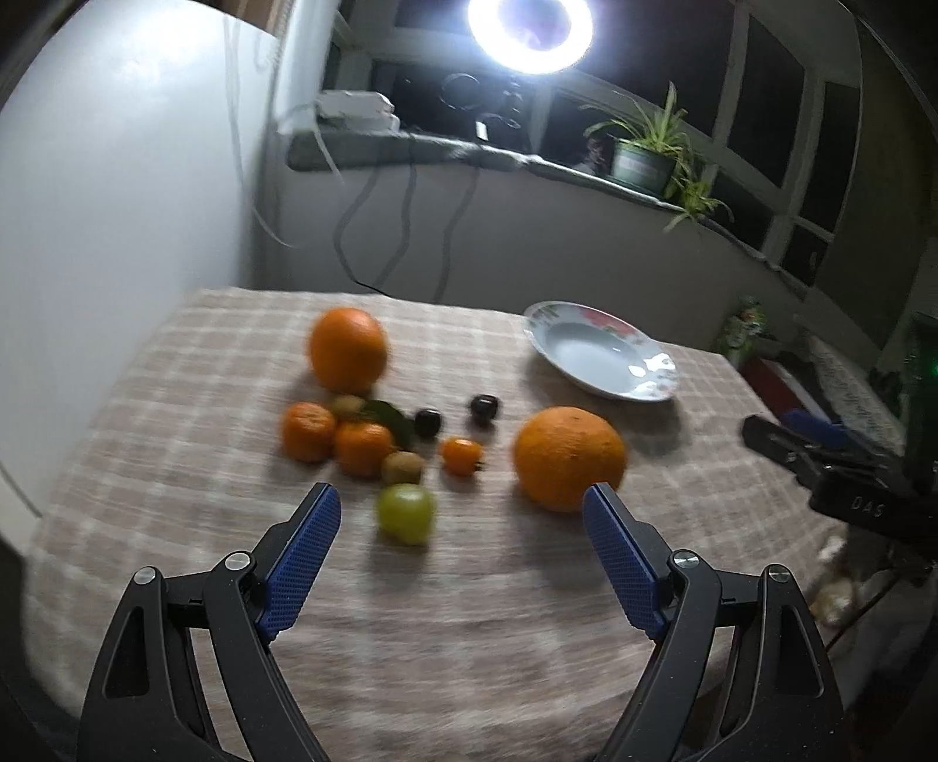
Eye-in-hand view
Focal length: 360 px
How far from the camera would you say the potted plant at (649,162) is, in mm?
Somewhere near 595 millimetres.
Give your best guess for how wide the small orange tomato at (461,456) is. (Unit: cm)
I'd estimate 2.6 centimetres.
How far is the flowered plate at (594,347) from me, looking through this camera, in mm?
400 millimetres or so.
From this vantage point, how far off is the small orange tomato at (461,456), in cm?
It's 23.0 centimetres away.
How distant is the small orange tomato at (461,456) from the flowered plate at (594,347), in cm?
Just about 24.7 centimetres.
